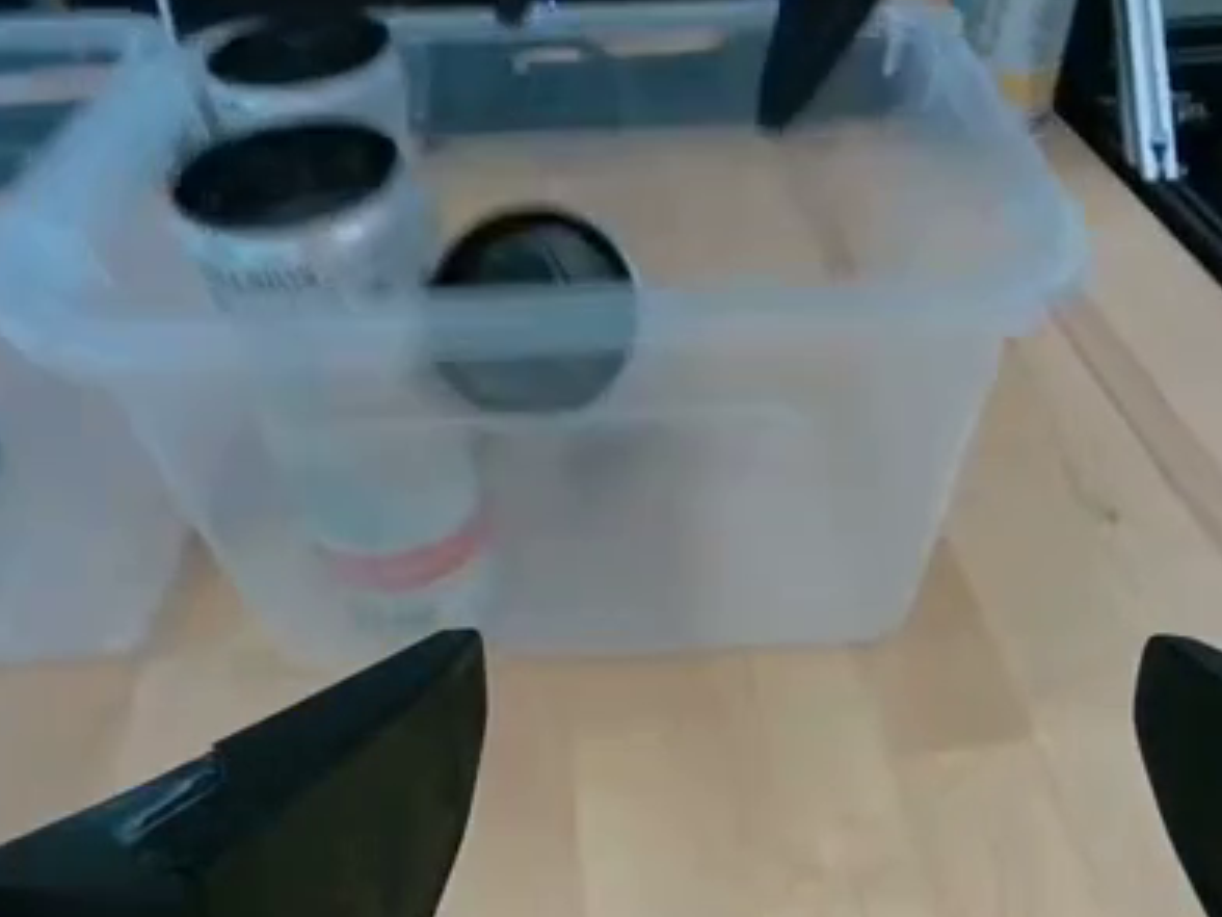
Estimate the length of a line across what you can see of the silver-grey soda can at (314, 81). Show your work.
Physical span ≈ 5.7 cm
Opposite edges: (204, 81), (406, 81)
Span in pixels = 406 - 204 = 202 px
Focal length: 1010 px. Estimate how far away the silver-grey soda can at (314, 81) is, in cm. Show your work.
Distance = focal length × physical span / span in pixels = 1010 × 5.7 / 202 = 28.5 cm
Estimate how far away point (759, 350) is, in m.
0.235
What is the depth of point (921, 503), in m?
0.284
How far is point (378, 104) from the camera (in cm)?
30.2
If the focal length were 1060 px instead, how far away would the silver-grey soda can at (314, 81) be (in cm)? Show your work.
Distance = focal length × physical span / span in pixels = 1060 × 5.7 / 202 = 29.9 cm
